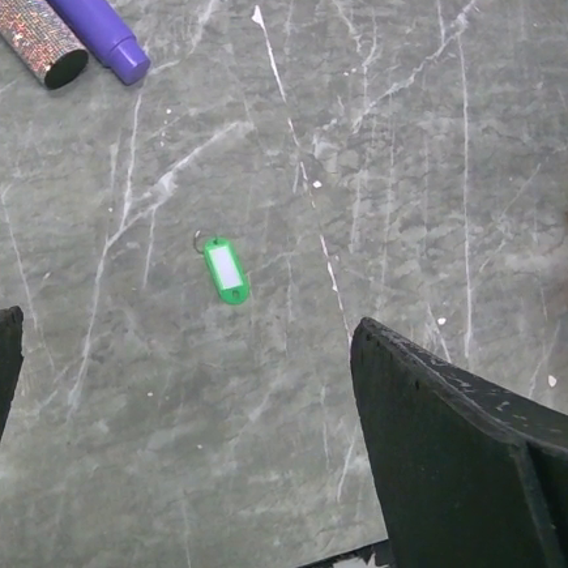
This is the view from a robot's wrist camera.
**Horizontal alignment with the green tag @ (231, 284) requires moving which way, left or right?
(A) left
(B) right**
(B) right

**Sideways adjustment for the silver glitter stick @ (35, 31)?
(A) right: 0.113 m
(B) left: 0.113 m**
(B) left: 0.113 m

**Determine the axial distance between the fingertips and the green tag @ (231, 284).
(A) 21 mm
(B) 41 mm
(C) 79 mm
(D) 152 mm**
(D) 152 mm

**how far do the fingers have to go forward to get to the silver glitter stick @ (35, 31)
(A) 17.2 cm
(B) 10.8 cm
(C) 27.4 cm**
(C) 27.4 cm

